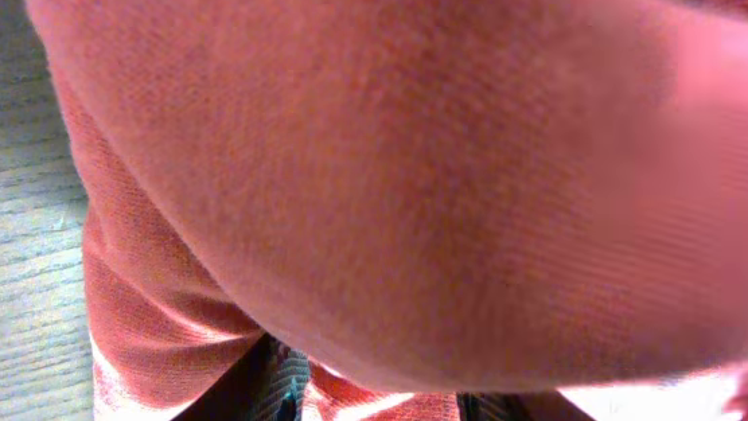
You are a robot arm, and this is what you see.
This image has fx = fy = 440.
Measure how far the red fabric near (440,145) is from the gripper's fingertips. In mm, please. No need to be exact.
53
